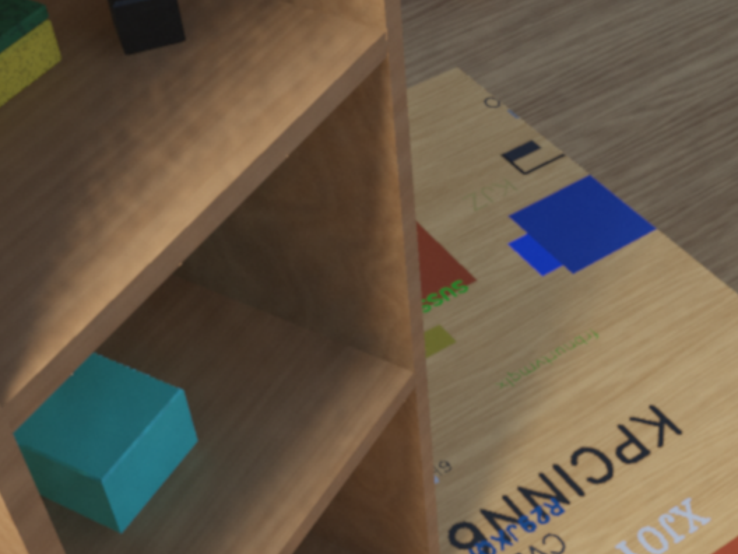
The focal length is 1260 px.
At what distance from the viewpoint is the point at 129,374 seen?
59.3 centimetres

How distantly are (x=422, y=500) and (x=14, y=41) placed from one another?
0.359 meters

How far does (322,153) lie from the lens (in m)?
0.559

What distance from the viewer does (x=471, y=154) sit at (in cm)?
108.3

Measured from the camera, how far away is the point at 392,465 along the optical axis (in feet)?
2.302

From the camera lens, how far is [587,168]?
239.0 centimetres

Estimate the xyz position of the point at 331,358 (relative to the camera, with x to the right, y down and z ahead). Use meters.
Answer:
(-0.019, 0.041, 0.642)

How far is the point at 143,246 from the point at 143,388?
18.6 centimetres

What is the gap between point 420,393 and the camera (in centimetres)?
64.7

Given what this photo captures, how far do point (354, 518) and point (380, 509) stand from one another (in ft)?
0.100

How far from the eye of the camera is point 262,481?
592 millimetres

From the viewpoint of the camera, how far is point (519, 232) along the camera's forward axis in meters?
1.009

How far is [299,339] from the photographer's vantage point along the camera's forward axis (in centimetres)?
65.4

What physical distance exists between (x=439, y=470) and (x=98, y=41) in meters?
0.442

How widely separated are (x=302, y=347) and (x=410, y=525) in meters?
0.149

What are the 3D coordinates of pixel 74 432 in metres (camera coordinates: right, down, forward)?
(-0.130, 0.069, 0.570)

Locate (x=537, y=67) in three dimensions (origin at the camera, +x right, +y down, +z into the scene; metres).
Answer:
(0.354, -0.440, 2.633)
